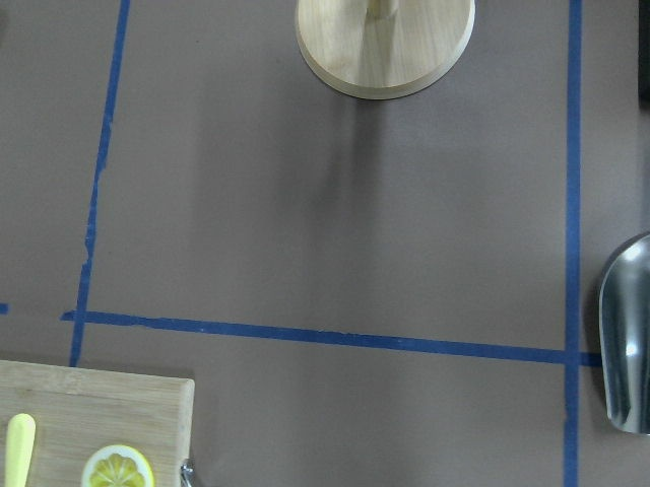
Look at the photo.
Input: Estimate the camera's range to the surface at 26,84. Roughly is fine.
Output: 45 centimetres.
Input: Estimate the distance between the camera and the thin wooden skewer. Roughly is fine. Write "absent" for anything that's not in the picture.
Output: absent
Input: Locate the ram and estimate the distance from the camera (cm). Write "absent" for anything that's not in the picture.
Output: absent
Input: How distant is the surface at 392,453 from the metal scoop at 625,345? Roughly is fine. Write "absent" for anything that's not in the picture.
Output: 18 centimetres.
